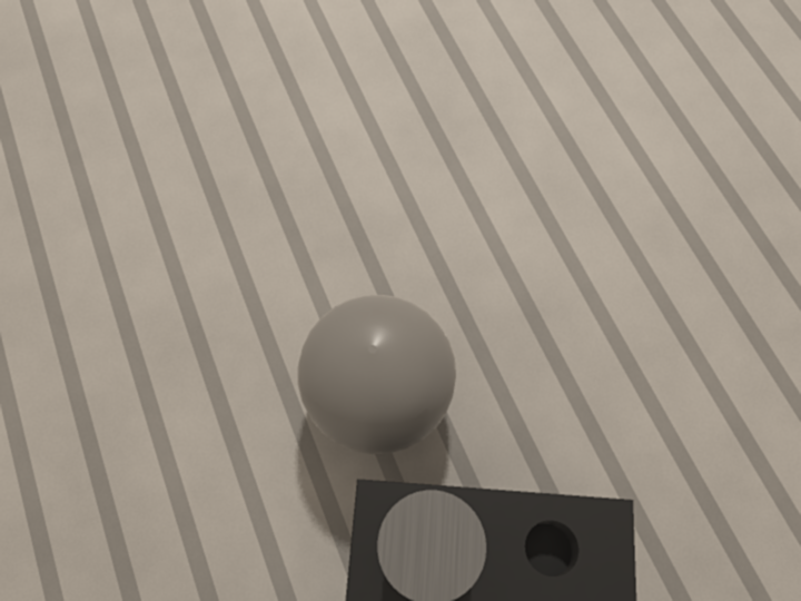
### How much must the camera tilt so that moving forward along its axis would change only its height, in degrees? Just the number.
22

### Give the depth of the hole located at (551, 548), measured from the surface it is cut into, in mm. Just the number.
12

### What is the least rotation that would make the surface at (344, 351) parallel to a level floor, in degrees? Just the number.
22

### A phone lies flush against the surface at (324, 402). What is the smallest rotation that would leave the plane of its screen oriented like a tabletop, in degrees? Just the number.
52

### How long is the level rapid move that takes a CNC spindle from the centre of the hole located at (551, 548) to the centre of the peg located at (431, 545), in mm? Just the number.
37

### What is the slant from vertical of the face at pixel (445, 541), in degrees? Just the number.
90

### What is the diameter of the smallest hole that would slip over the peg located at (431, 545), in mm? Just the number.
26

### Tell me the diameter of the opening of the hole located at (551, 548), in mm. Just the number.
16

